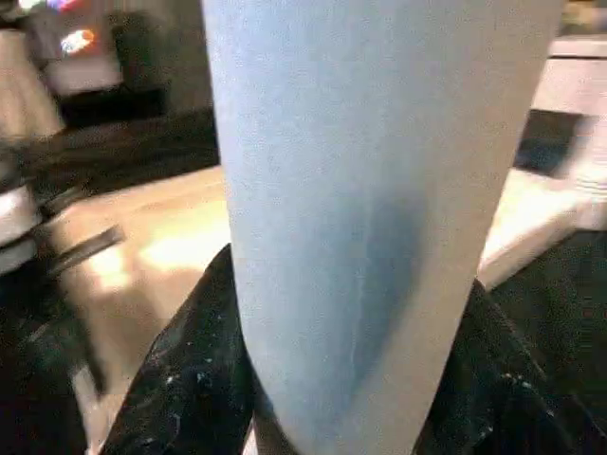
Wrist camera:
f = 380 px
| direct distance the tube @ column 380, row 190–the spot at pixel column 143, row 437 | 1.9in. |
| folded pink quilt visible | NO. |
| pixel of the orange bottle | Orange bottle not visible. |
